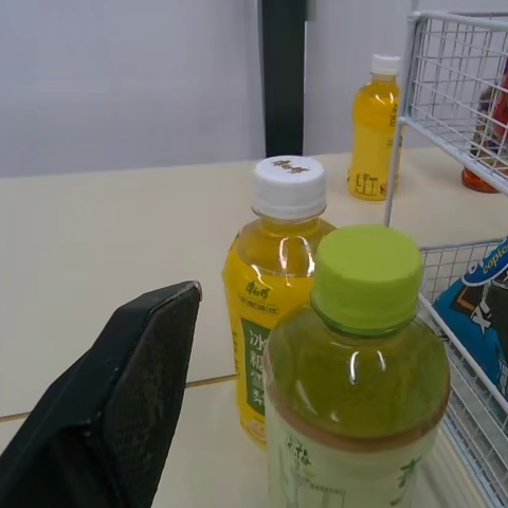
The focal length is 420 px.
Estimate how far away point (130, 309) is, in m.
0.077
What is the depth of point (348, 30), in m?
0.696
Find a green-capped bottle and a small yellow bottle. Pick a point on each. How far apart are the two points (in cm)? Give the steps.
Green-capped bottle: at (357, 369), depth ≈ 11.6 cm
Small yellow bottle: at (372, 133), depth ≈ 45.3 cm
Offset across the image ≈ 17.3 cm
Depth offset = 45.3 - 11.6 = 33.7 cm
Straight-line distance = sqrt(offset across the image^2 + depth offset^2) = sqrt(17.3^2 + 33.7^2) = 37.9 cm
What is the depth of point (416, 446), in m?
0.120
